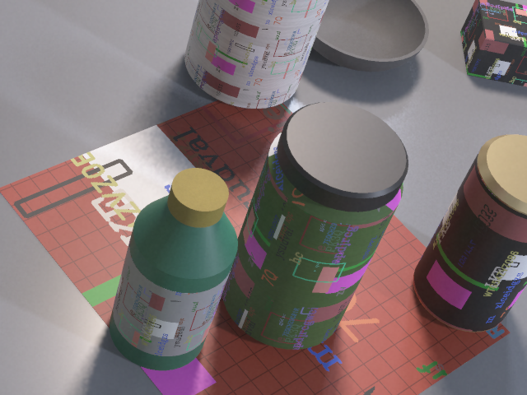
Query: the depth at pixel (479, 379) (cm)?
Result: 73.5 cm.
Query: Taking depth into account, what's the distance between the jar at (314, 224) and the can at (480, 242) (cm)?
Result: 12.6 cm.
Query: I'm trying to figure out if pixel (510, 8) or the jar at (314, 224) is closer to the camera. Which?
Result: The jar at (314, 224).
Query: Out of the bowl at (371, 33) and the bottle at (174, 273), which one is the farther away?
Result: The bowl.
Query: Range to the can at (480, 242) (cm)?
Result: 69.8 cm.
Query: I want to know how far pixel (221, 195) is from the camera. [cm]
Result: 61.0 cm.
